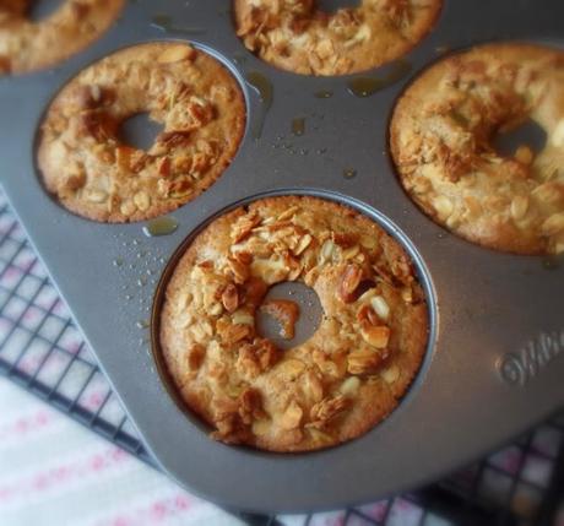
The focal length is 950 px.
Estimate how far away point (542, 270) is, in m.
0.287
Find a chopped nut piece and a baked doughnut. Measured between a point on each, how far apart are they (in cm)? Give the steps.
Chopped nut piece: pixel (256, 357), depth ≈ 29.0 cm
Baked doughnut: pixel (316, 365), depth ≈ 28.7 cm
Difference in the image plane ≈ 1.8 cm
Depth difference = 29.0 - 28.7 = 0.3 cm
Total distance = sqrt(difference in the image plane^2 + depth difference^2) = sqrt(1.8^2 + 0.3^2) = 1.8 cm
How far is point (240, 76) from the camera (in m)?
0.342
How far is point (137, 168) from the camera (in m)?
0.333
